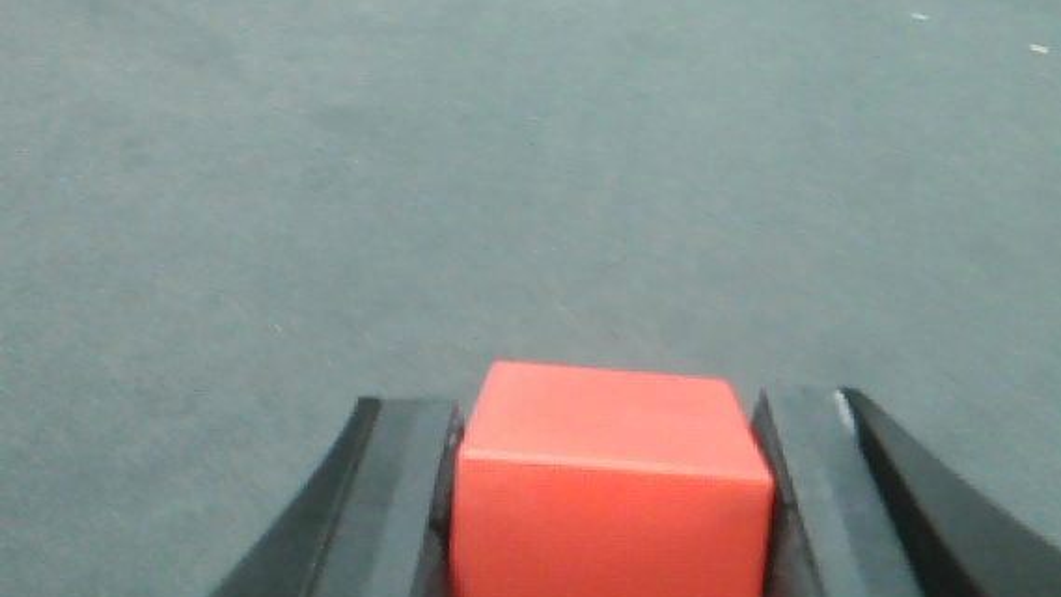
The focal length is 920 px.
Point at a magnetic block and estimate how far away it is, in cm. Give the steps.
Location: (610, 506)
Edges: (454, 519), (764, 544)
Size in pixels = √((764 − 454)² + (544 − 519)²) = 311 px
Real size ≈ 3.3 cm
Distance from the camera = focal length × real size / size in pixels = 920 × 3.3 / 311 = 9.8 cm
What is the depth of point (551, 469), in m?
0.097
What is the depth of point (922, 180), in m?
0.583
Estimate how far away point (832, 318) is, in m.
0.480
